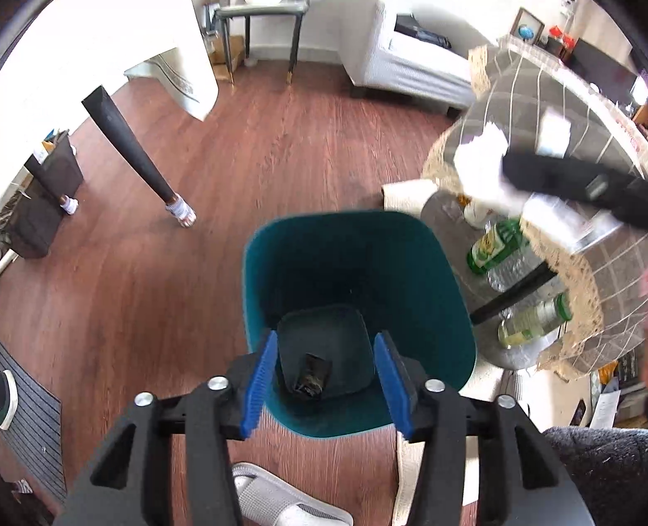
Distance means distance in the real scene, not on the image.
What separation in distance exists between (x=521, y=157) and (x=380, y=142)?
88.6 cm

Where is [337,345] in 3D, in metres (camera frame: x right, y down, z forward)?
(0.026, 0.164, 0.489)

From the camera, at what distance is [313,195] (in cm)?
67.2

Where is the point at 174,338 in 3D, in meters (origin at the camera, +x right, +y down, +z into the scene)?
(-0.313, 0.155, 0.450)

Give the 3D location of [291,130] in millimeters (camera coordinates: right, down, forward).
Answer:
(-115, -467, 812)

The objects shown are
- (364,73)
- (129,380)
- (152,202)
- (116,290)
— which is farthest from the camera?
(364,73)

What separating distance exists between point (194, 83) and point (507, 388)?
0.89m

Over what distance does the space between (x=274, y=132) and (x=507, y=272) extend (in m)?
0.81

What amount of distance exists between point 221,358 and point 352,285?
29.5 centimetres

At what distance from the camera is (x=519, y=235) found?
342mm

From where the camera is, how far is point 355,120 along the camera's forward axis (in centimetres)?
90.1

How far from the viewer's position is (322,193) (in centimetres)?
68.0

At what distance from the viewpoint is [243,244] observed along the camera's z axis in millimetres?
574

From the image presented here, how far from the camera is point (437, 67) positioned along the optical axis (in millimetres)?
777

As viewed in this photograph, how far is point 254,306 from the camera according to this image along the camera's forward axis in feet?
0.87

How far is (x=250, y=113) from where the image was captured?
0.85m

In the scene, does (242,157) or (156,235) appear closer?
(156,235)

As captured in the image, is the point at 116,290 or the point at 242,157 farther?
the point at 242,157

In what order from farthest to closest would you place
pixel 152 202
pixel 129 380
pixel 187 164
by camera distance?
pixel 187 164, pixel 152 202, pixel 129 380

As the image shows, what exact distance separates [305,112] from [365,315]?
0.82 m

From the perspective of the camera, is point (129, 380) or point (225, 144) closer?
point (129, 380)

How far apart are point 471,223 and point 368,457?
552mm

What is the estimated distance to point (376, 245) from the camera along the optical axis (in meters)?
0.35
